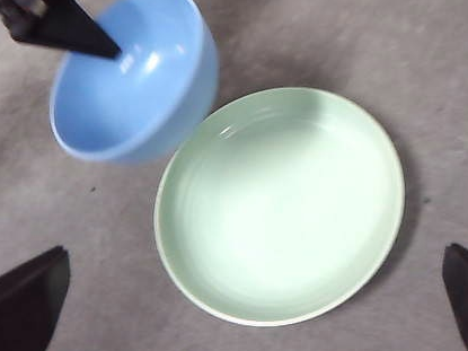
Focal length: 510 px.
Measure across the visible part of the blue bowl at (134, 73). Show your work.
Physical size ~ 13.4 cm
Opposite edges: (71, 154), (200, 12)
Size in pixels = sqrt((200 - 71)**2 + (154 - 12)**2) = 192 px
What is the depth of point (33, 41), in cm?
37.9
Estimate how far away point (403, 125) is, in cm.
42.7
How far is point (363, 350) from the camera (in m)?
0.352
